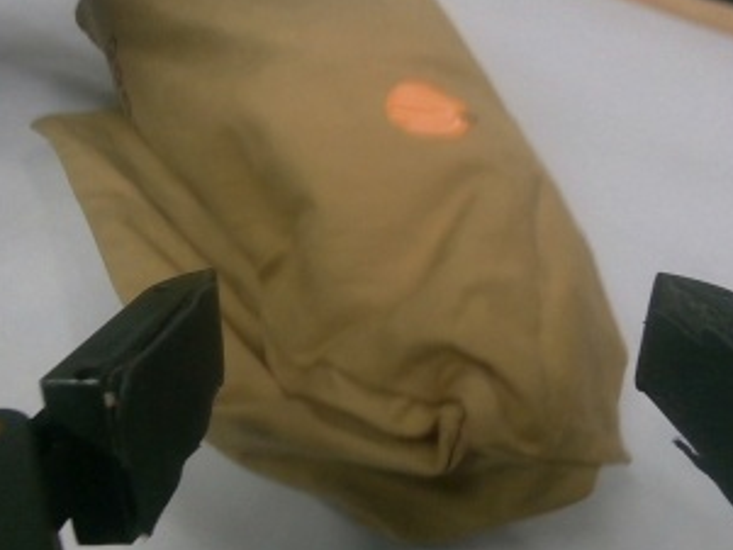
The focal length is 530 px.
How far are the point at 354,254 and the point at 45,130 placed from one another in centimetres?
15.1

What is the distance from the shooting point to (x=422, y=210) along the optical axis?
12.2 cm

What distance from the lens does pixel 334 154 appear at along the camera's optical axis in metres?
0.132

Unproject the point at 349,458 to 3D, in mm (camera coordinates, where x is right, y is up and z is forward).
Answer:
(-3, -37, 107)

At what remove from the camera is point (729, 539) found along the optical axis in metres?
0.142

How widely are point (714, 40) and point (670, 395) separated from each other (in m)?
0.326

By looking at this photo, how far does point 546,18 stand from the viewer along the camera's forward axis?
31.4 cm

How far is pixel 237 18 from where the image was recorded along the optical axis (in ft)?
0.578

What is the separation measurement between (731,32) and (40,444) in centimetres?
46.4

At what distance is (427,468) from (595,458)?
0.131 ft

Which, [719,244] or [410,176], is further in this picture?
[719,244]

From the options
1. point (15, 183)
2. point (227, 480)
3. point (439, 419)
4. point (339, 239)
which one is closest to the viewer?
point (439, 419)

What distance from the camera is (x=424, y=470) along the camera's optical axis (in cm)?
10.1

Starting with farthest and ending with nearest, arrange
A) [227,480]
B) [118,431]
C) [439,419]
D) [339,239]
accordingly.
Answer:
[227,480] → [339,239] → [439,419] → [118,431]

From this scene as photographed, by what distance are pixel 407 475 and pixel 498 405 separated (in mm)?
25

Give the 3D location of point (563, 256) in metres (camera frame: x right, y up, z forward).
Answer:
(0.046, 0.004, 0.124)

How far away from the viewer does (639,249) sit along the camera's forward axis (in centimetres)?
20.6

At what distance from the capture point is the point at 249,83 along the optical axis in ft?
0.492

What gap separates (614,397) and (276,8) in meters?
0.160

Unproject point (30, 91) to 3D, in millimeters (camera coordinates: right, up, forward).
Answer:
(-153, 84, 242)

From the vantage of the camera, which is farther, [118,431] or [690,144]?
[690,144]

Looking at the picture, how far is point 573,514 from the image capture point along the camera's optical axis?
0.145 m

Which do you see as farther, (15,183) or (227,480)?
(15,183)
